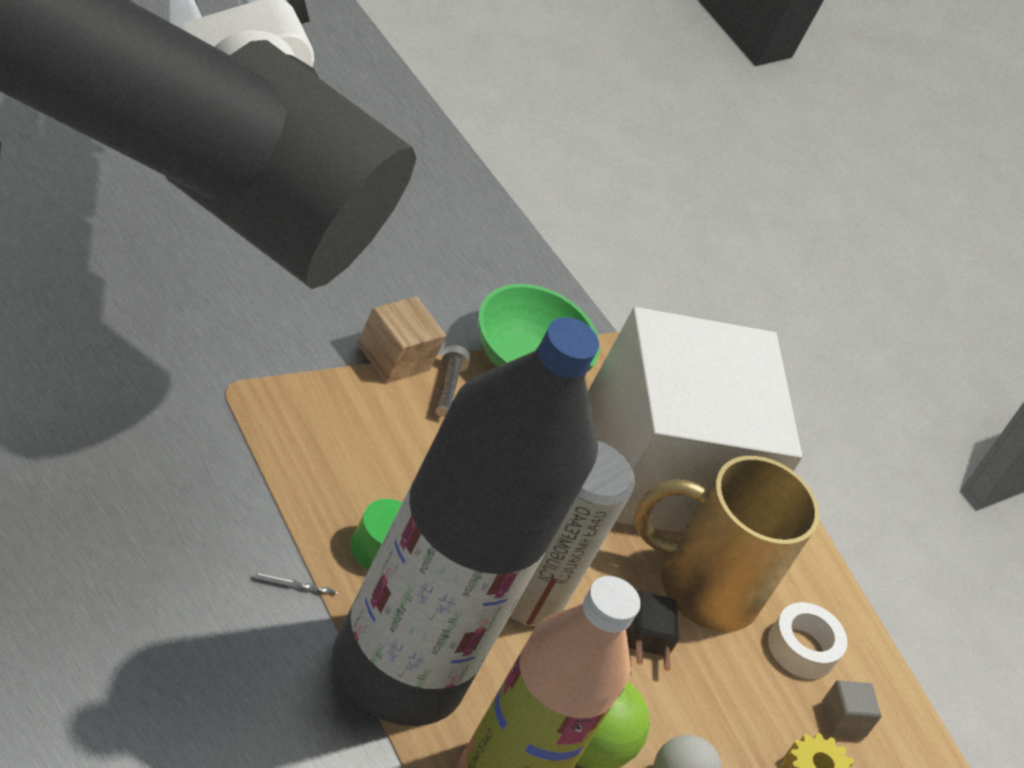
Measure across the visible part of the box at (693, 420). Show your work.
Physical size ≈ 12.4 cm
Endpoints: (671, 314), (708, 488)
Size in the image = sqrt((708 - 671)^2 + (488 - 314)^2) = 178 px
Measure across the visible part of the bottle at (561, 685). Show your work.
Physical size ≈ 6.1 cm
Endpoints: (516, 659), (607, 712)
Size in the image = sqrt((607 - 516)^2 + (712 - 659)^2) = 105 px
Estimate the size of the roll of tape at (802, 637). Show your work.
Physical size ≈ 4.9 cm
Endpoints: (777, 619), (837, 661)
Size in the image = sqrt((837 - 777)^2 + (661 - 619)^2) = 73 px
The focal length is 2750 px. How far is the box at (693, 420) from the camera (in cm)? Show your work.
Distance = focal length * physical size / size in the image = 2750 * 12.4 / 178 = 191.6 cm
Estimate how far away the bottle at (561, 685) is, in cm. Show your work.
Distance = focal length * physical size / size in the image = 2750 * 6.1 / 105 = 159.8 cm
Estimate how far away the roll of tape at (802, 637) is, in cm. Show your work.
Distance = focal length * physical size / size in the image = 2750 * 4.9 / 73 = 184.6 cm
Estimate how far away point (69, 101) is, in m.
1.580
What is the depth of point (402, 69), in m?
2.107
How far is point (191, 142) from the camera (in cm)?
161.6
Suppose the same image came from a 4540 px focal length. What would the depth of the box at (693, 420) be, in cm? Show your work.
Distance = focal length * physical size / size in the image = 4540 * 12.4 / 178 = 316.3 cm
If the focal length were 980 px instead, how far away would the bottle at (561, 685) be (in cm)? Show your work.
Distance = focal length * physical size / size in the image = 980 * 6.1 / 105 = 56.9 cm
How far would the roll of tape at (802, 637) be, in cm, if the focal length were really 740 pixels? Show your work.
Distance = focal length * physical size / size in the image = 740 * 4.9 / 73 = 49.7 cm
